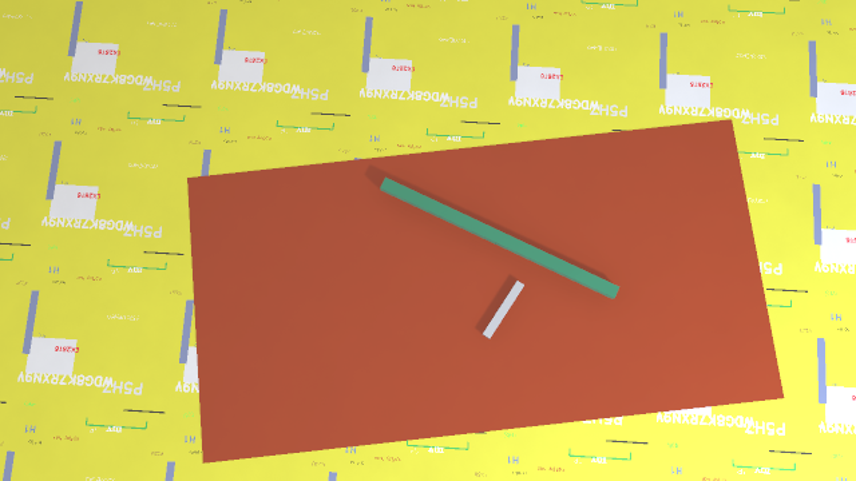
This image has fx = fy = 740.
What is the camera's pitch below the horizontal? ~80°
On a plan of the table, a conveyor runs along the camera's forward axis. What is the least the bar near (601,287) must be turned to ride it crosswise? ~26°
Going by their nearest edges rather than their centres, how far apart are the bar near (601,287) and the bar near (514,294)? ~25 mm
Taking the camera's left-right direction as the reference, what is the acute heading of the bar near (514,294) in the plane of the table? ~56°
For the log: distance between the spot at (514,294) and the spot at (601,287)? ~86 mm
